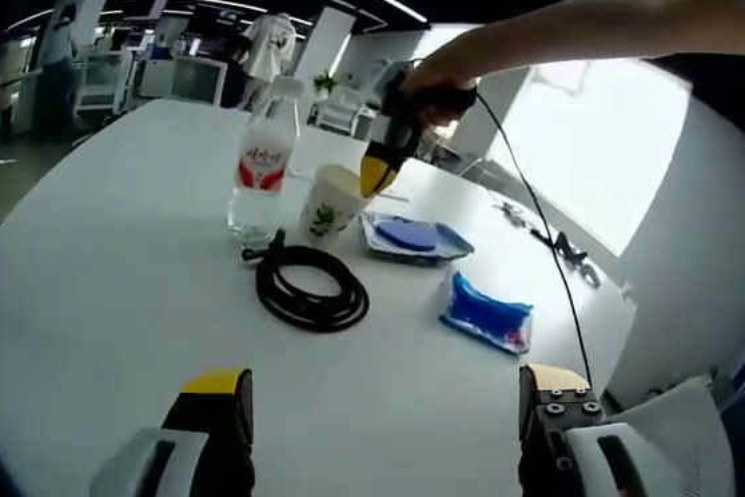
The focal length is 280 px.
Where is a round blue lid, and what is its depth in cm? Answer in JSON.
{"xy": [419, 237], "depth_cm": 45.4}
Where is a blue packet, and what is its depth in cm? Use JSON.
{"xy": [497, 322], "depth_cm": 33.3}
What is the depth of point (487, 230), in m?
0.756
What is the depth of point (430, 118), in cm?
32.6
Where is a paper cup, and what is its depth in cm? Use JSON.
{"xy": [333, 203], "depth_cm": 31.1}
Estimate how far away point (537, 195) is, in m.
2.285
